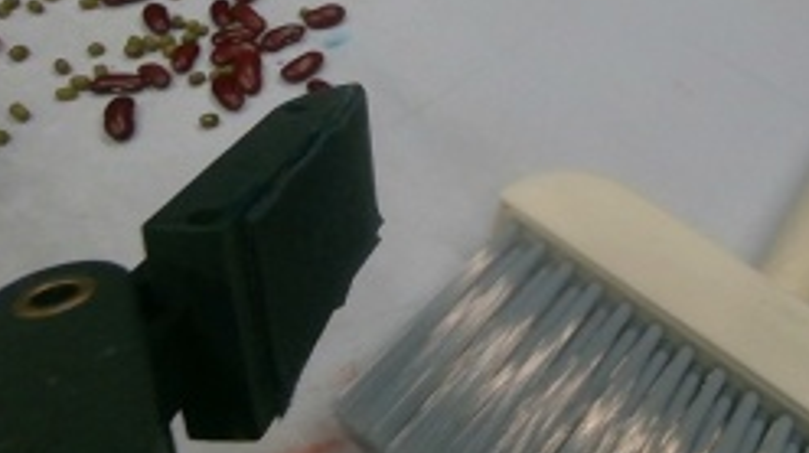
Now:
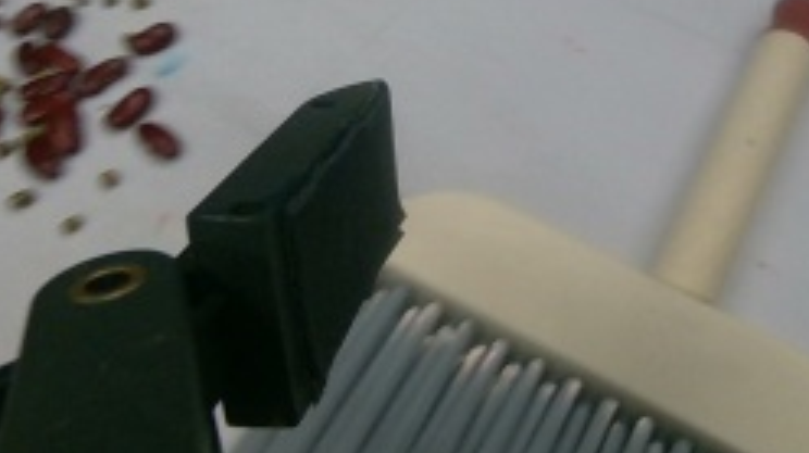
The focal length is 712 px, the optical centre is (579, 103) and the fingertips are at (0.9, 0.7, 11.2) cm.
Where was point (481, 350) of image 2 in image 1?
[604, 312]
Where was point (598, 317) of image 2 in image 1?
[713, 298]
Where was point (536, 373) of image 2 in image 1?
[653, 338]
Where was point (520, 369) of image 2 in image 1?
[639, 334]
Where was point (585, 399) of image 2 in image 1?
[696, 368]
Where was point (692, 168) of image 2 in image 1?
[786, 204]
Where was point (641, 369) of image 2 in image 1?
[749, 347]
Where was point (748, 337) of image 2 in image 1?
out of view
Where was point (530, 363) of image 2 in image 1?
[648, 328]
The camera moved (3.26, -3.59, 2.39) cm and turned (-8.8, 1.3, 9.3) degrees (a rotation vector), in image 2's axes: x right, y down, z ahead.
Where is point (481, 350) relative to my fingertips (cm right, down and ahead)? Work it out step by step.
Match in image 1: (604, 312)
Lens distortion: small
With the camera's turn undone = (604, 312) rotated by (8.8, -1.3, -9.3) degrees = (611, 193)
Disparity in y = 193 - 350 = -157 px
Pixels from centre = 193 - 103 = 90 px
Depth = (focal length · move down - pixels from centre · move ahead) / disparity = (712 · (-3.59) - 90 · 2.39) / (-157) = (-2556.08 - 215.1) / (-157) = -2771.18 / (-157) = 17.7 cm
Right of the camera = (x - centre x) · depth / focal length = (481 - 579) · 17.7 / 712 = -2.4 cm
Down from the camera = (y - centre y) · depth / focal length = (350 - 103) · 17.7 / 712 = 6.1 cm
Offset = (right, down, depth) - fingertips = (-2.4, 6.1, 17.7) - (0.9, 0.7, 11.2) = (-3.3, 5.4, 6.5) cm
Is that point where the fingertips would close? no
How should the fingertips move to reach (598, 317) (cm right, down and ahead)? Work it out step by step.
Match in image 1: (713, 298)
Lens distortion: small
With the camera's turn undone = (713, 298) rotated by (8.8, -1.3, -9.3) degrees = (713, 162)
Disparity in y = 162 - 317 = -155 px
Pixels from centre = 162 - 103 = 59 px
Depth = (focal length · move down - pixels from centre · move ahead) / disparity = (712 · (-3.59) - 59 · 2.39) / (-155) = (-2556.08 - 141.01) / (-155) = -2697.09 / (-155) = 17.4 cm
Right of the camera = (x - centre x) · depth / focal length = (598 - 579) · 17.4 / 712 = 0.5 cm
Down from the camera = (y - centre y) · depth / focal length = (317 - 103) · 17.4 / 712 = 5.2 cm
Offset = (right, down, depth) - fingertips = (0.5, 5.2, 17.4) - (0.9, 0.7, 11.2) = (-0.4, 4.5, 6.2) cm
Is that point where the fingertips would close? no
